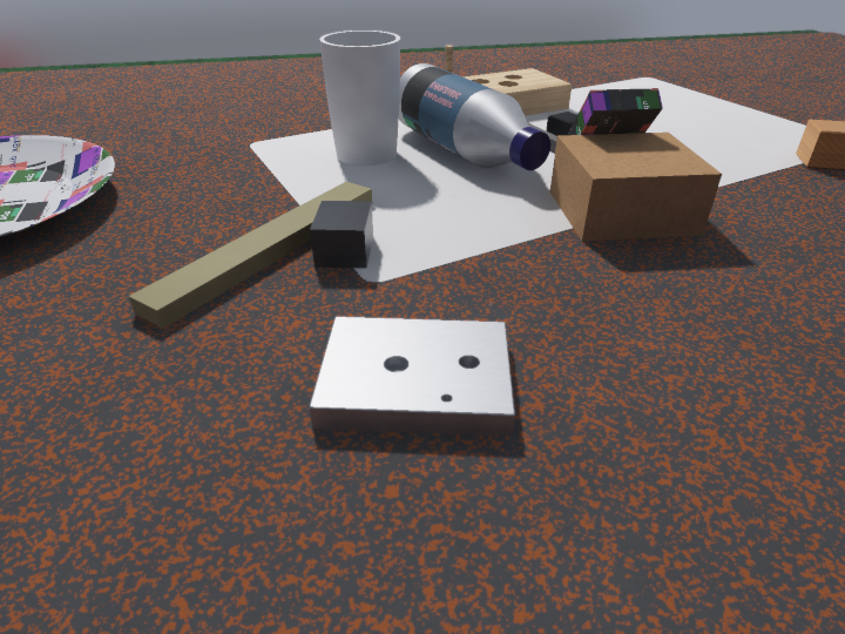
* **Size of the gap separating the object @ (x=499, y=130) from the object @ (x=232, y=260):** 9.2 cm
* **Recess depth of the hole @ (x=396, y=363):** 0.6 cm
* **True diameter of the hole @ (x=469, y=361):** 1.0 cm
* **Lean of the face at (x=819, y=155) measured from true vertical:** 0°
